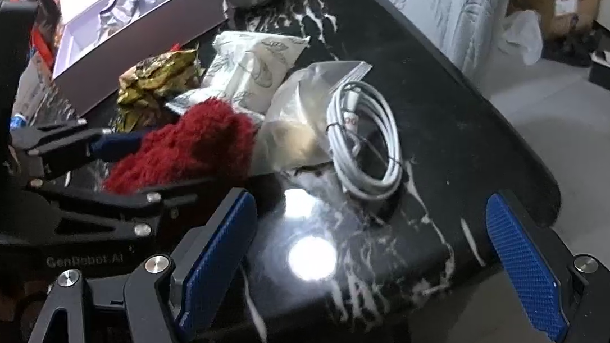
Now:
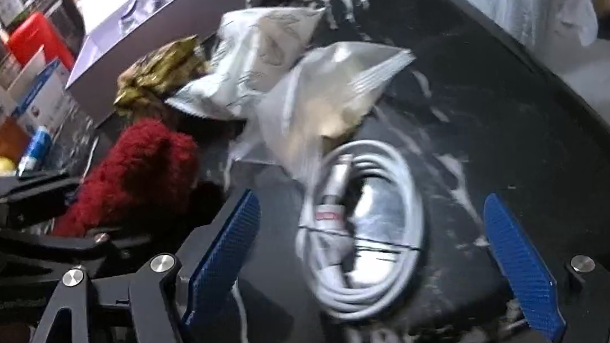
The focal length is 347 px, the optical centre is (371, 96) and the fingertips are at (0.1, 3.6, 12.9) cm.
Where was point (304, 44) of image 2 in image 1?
[290, 67]
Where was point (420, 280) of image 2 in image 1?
[382, 246]
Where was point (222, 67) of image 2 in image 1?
[218, 81]
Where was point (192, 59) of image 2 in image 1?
[189, 69]
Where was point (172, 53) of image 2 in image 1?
[172, 62]
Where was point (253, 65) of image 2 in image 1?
[247, 86]
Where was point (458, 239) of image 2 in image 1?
[409, 217]
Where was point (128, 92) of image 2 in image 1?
[130, 93]
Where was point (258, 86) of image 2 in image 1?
[250, 105]
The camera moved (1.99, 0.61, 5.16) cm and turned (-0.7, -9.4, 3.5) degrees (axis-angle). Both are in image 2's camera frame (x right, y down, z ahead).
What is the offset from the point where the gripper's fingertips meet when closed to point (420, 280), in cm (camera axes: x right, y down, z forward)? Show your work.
Match in image 1: (382, 246)
Lens distortion: too large to triangulate
Depth ~ 11.6 cm
Right of the camera ~ 1.8 cm
Down from the camera ~ 6.9 cm
From the fingertips = (right, down, depth) - fingertips = (1.8, 6.9, 11.6) - (0.1, 3.6, 12.9) = (1.7, 3.3, -1.3) cm
Would the fingertips close on that exact spot? no
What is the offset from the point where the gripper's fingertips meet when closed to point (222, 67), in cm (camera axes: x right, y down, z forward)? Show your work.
Match in image 1: (218, 81)
Lens distortion: small
With the camera's turn undone = (218, 81) rotated by (0.7, 9.4, -3.5) degrees = (281, 85)
Disparity in x = 281 - 222 = 59 px
Pixels from centre = 281 - 371 = -90 px
Depth = (focal length * move right - pixels from centre * move ahead) / disparity = (347 * 1.99 - (-90) * 5.16) / 59 = (690.53 - (-464.4)) / 59 = 1154.93 / 59 = 19.6 cm
Right of the camera ~ -9.1 cm
Down from the camera ~ -1.8 cm
From the fingertips = (right, down, depth) - fingertips = (-9.1, -1.8, 19.6) - (0.1, 3.6, 12.9) = (-9.2, -5.4, 6.7) cm
Would the fingertips close on that exact spot? no
